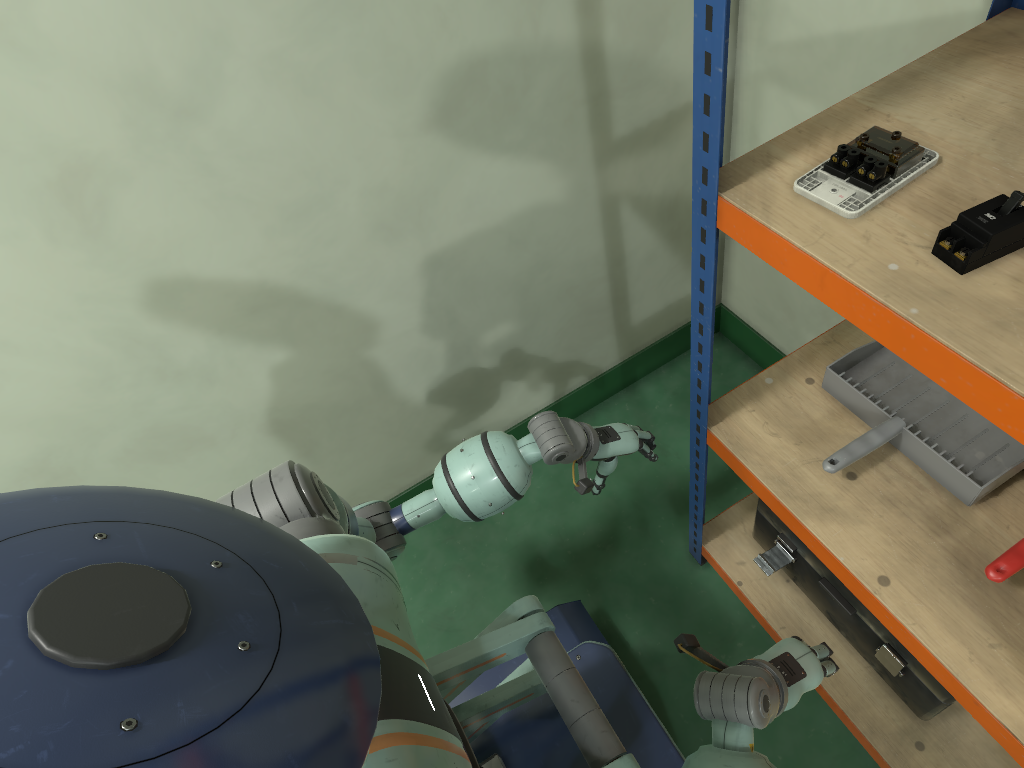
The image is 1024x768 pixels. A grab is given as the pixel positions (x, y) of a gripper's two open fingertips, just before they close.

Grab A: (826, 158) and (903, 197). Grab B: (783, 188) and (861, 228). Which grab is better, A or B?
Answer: A

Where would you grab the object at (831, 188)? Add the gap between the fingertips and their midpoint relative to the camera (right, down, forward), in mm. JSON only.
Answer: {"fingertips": [[833, 149], [899, 195]], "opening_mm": 89, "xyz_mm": [333, -200, 617]}

